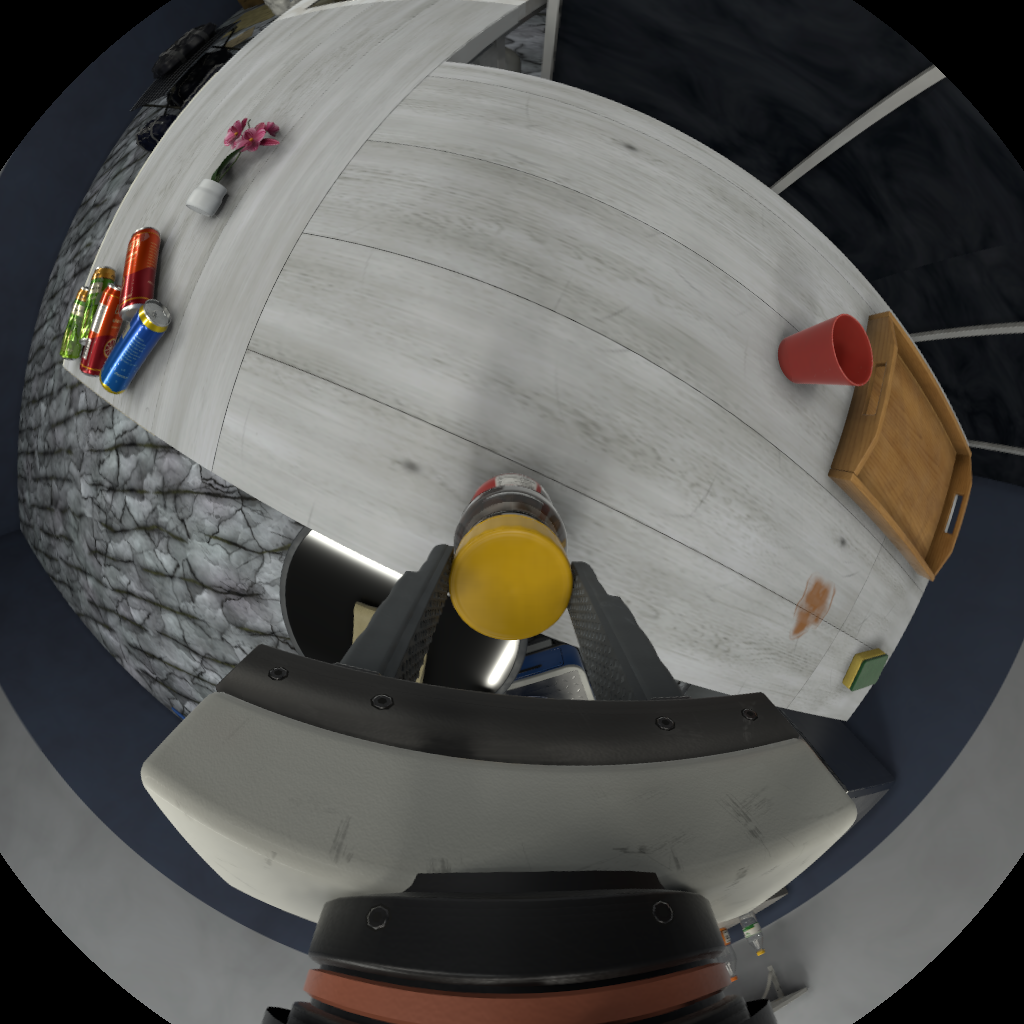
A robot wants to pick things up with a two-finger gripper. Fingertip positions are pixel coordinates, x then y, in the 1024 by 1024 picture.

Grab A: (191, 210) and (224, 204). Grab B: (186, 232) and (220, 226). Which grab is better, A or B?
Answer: A

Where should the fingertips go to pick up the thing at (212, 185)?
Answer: [[198, 218], [225, 181]]

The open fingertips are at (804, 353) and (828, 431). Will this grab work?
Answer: No

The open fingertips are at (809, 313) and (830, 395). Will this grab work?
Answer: Yes

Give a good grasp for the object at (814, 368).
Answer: [[807, 319], [830, 393]]

